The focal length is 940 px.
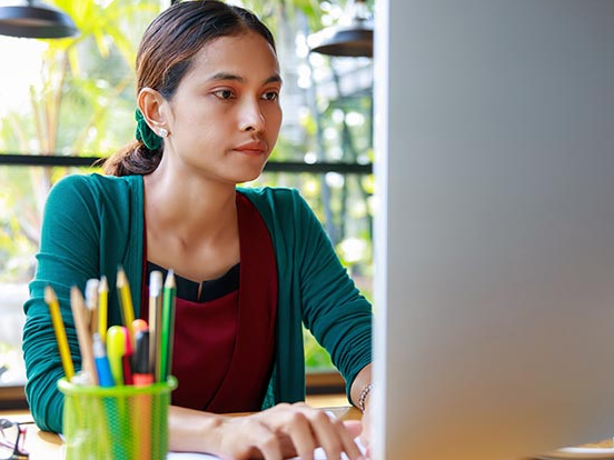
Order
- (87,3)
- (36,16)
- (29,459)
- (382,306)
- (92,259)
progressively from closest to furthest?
(382,306) → (29,459) → (92,259) → (36,16) → (87,3)

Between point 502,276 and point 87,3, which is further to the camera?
point 87,3

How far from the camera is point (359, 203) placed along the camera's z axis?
11.2 feet

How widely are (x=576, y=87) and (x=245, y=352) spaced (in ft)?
3.11

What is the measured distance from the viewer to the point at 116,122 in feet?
10.4

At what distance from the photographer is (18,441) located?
103cm

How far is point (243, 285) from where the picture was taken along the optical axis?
1.56 m

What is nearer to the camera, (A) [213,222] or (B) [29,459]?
(B) [29,459]

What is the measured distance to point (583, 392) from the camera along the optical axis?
73 cm

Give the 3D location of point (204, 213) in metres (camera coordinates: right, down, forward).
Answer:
(-0.17, -0.03, 1.59)

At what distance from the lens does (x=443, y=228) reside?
0.65m

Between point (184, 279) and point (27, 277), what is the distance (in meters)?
1.74

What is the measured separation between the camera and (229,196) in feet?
5.21

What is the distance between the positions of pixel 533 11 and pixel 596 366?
0.27m

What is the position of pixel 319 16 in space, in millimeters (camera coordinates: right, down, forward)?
(46, -775, 3410)

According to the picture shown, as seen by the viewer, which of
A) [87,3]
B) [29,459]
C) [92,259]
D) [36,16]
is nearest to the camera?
[29,459]

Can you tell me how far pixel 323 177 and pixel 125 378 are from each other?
2.64 meters

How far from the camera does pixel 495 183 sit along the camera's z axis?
2.19 ft

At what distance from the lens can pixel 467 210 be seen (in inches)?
25.9

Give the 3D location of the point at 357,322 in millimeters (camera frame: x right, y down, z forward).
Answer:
(82, 151, 1533)

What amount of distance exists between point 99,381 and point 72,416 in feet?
0.15

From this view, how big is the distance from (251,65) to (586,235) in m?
0.88

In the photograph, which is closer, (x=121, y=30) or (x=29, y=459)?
(x=29, y=459)
